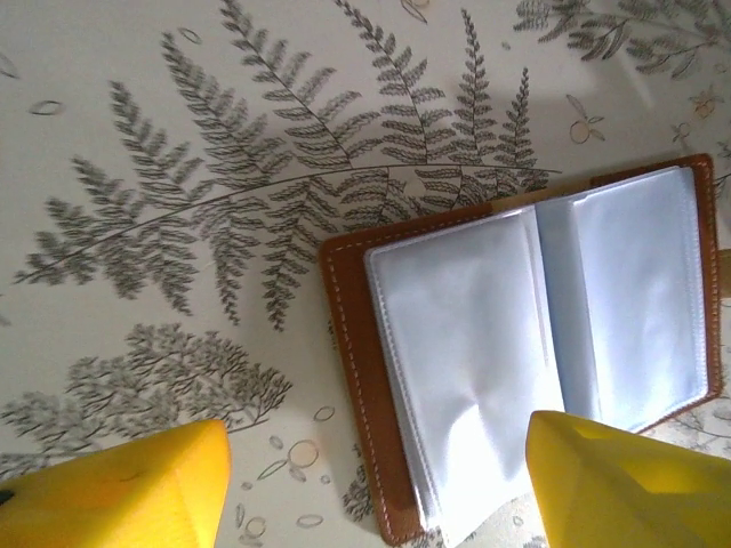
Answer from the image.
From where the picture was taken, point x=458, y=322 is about 0.138 meters away.
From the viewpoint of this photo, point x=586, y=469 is 0.069 meters away.
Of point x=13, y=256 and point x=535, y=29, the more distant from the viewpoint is point x=535, y=29.
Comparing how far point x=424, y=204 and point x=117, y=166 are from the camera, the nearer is point x=117, y=166.
